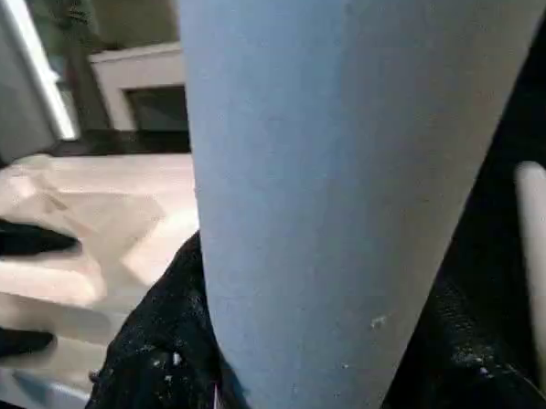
- i need the depth for the point at <59, 316>
- 24.9 cm
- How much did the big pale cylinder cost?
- The photo doesn't show what the pale cylinder cost, so I can't tell.
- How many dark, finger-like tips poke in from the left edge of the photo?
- Two dark, finger-like tips poke in from the left edge.
- From where this photo was taken, how far away is the held leg at <341, 191>?
- 4.7 cm
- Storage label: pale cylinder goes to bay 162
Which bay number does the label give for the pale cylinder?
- The label gives bay 162 for the pale cylinder.
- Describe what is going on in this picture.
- A large, smooth, pale cylinder fills the middle of the view, with dark, textured shapes on both sides of its lower part. Behind it on the left are blurry white surfaces and a white structure further back. Part of another pale, rounded object shows at the right edge.
